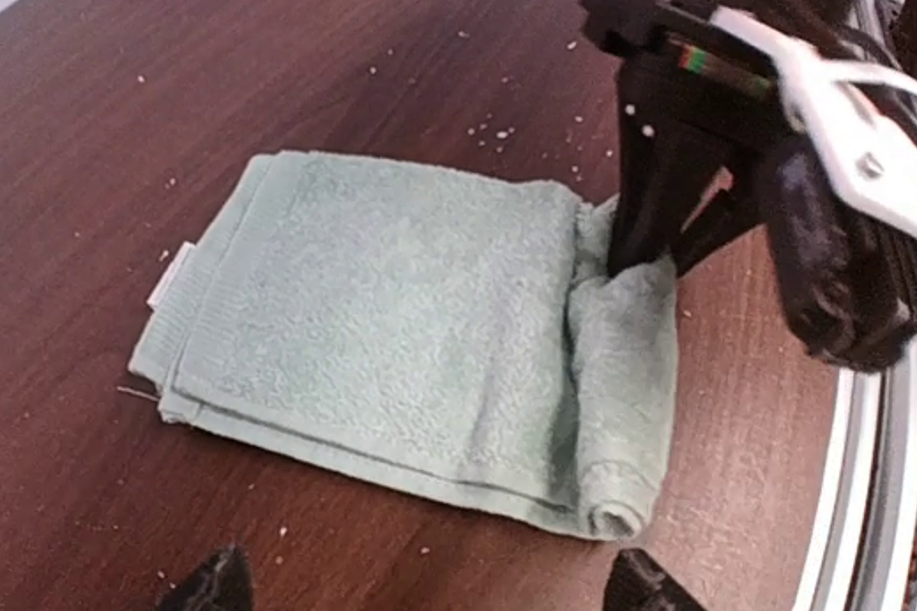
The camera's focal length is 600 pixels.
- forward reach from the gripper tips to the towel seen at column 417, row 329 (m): 0.117
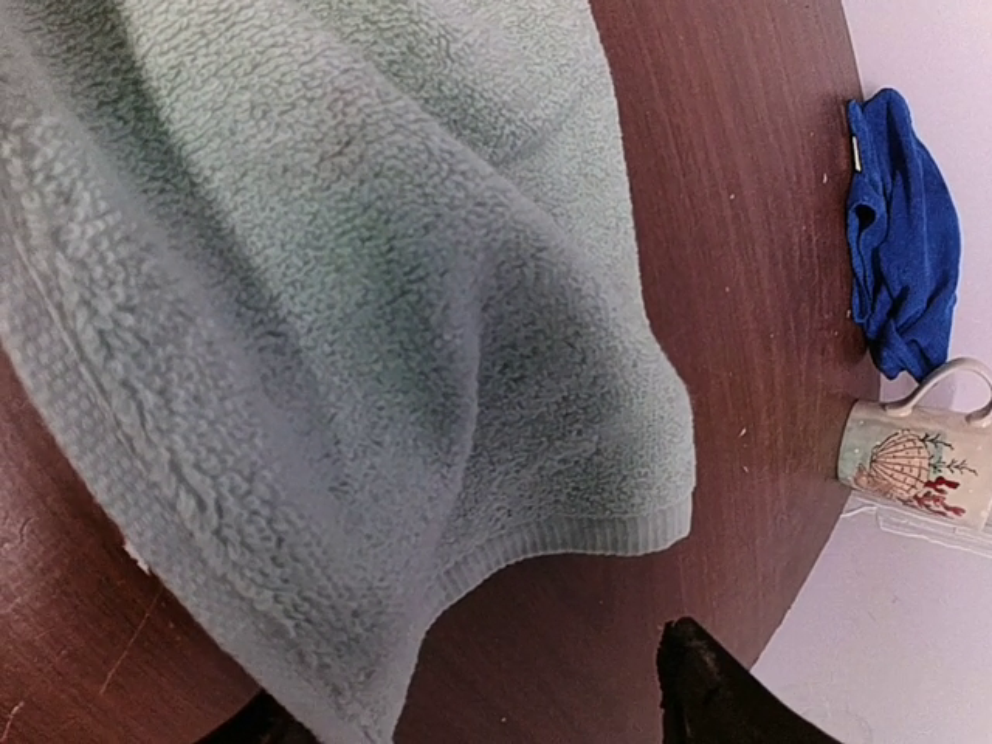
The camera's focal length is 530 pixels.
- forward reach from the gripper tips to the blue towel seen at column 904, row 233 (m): 0.251
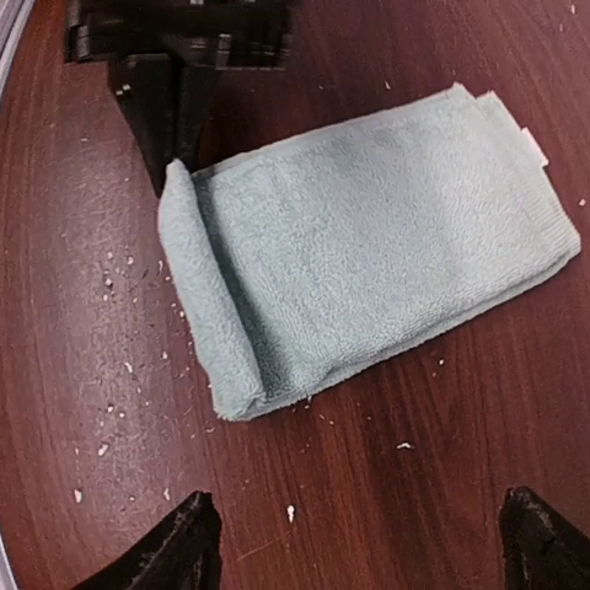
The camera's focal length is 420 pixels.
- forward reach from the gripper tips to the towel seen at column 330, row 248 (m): 0.133
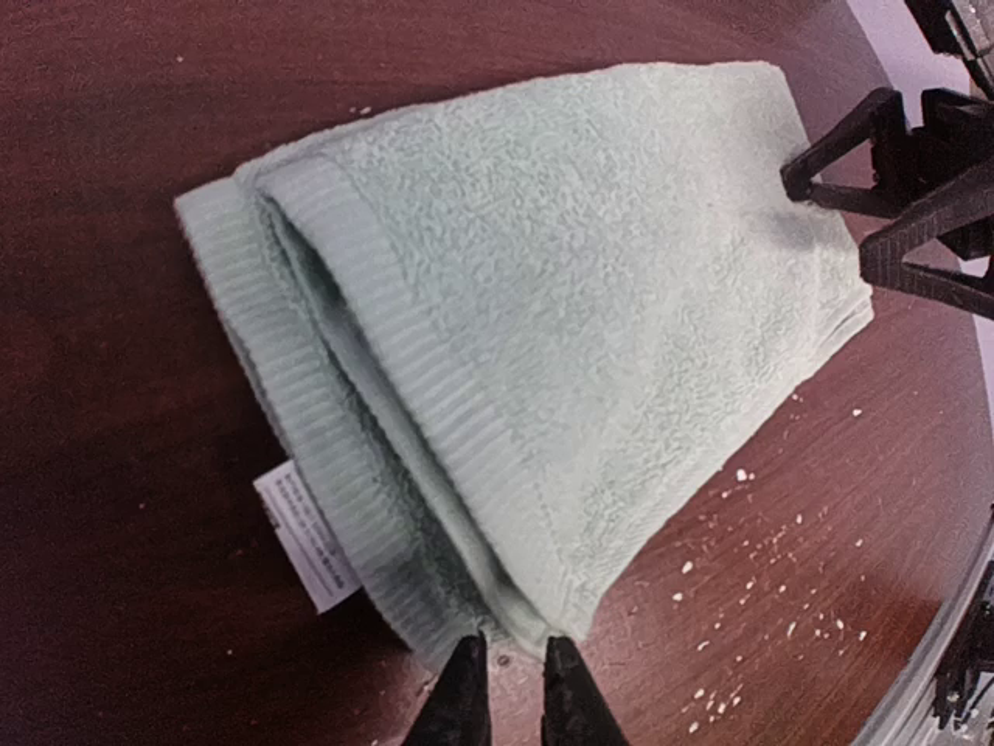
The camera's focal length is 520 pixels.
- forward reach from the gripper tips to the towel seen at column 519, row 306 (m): 0.048
